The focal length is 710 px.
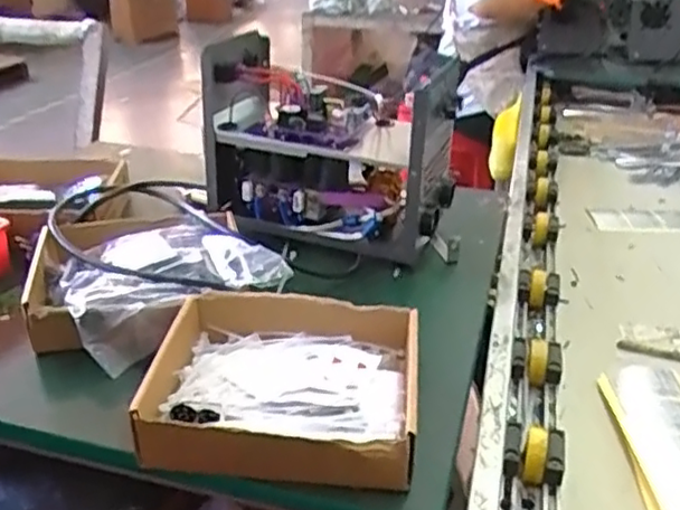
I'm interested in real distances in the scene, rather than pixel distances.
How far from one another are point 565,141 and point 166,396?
120.8cm

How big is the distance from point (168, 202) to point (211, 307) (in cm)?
31.1

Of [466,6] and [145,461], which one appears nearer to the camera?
[145,461]

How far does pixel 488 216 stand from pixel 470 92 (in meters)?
1.17

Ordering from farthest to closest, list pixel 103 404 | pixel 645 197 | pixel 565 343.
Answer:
pixel 645 197 → pixel 565 343 → pixel 103 404

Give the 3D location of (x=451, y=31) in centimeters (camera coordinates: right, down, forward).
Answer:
(32.6, -65.5, 208.3)

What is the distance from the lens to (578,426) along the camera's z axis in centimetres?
72.8

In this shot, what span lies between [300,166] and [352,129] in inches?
3.65

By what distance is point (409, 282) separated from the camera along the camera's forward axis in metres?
0.84

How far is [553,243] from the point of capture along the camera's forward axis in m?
1.05

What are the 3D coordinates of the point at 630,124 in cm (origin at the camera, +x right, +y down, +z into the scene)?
(68.1, -30.6, 166.6)

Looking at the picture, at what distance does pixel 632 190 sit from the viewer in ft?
4.37

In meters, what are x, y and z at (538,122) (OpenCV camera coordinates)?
(0.427, -0.285, 1.528)

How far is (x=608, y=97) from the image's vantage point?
6.489 ft

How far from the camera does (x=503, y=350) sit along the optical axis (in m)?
0.70

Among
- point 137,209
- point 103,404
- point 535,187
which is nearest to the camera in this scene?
point 103,404

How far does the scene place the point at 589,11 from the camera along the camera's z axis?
6.303ft

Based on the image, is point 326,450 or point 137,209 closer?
point 326,450

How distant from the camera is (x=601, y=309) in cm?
94.5

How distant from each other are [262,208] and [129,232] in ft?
0.54

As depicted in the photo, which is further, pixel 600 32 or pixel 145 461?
pixel 600 32

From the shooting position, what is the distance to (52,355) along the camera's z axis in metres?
0.68

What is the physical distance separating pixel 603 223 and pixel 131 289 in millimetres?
815
